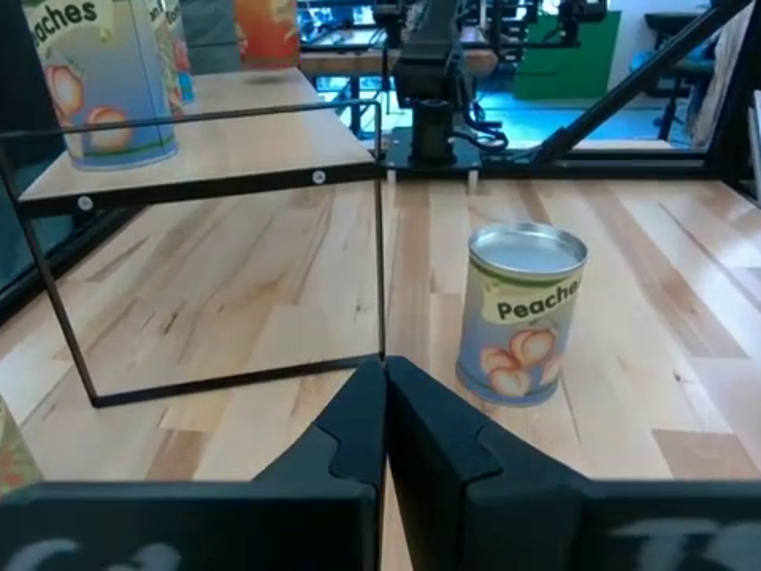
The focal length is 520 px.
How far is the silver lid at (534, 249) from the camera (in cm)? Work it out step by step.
Actual size ~ 6.6 cm
Edges: (470, 249), (585, 249)
Apparent size = 585 - 470 = 115 px
Depth = focal length * actual size / apparent size = 520 * 6.6 / 115 = 29.8 cm
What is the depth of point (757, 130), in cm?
58.2
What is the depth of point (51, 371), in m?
0.38
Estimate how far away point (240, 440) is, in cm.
31.6
